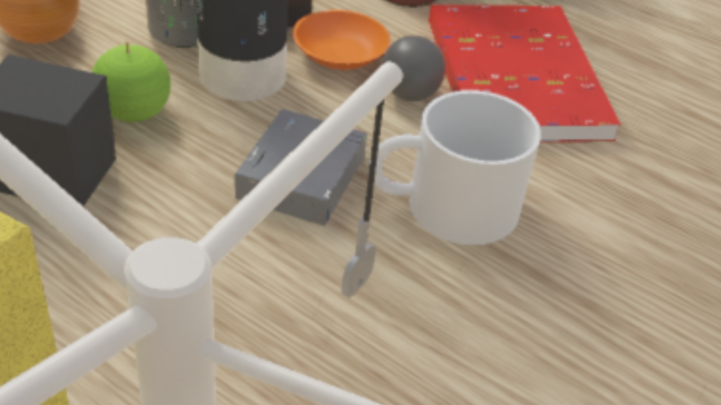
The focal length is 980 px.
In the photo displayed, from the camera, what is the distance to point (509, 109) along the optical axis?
75.2cm

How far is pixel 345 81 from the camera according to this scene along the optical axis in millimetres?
889

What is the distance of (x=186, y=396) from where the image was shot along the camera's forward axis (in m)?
0.35

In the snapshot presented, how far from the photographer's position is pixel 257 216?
353 millimetres

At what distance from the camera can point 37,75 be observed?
2.367ft

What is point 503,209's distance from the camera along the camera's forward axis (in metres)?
0.73

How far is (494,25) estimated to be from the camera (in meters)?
0.95
